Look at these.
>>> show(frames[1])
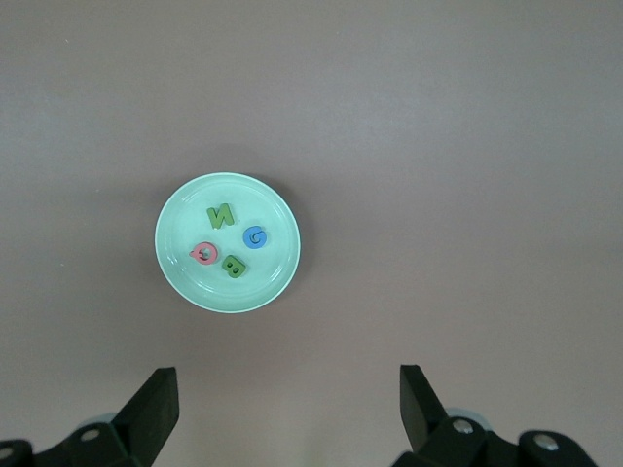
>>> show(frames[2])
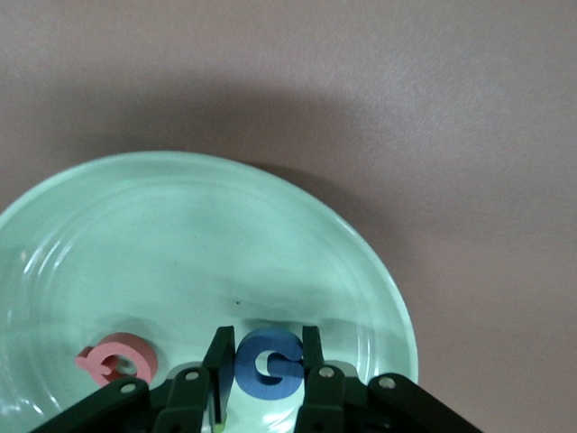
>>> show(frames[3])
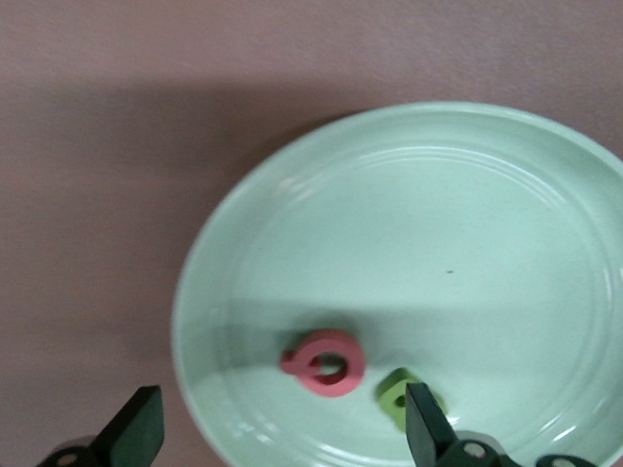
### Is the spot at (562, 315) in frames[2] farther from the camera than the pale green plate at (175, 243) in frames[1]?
nope

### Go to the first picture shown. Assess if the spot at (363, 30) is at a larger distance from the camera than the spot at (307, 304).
nope

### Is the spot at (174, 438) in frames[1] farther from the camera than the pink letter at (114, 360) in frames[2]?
yep

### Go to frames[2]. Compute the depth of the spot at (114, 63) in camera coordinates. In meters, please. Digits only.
0.138

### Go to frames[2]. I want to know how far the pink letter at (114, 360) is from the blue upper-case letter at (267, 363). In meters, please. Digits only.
0.080

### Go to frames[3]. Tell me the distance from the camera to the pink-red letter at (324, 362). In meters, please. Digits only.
0.187

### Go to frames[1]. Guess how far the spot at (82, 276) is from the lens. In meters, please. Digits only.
0.545

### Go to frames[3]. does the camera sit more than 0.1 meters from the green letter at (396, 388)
yep

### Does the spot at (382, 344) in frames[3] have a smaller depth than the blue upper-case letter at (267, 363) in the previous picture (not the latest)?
nope

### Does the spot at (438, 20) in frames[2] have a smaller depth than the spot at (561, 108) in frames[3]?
yep

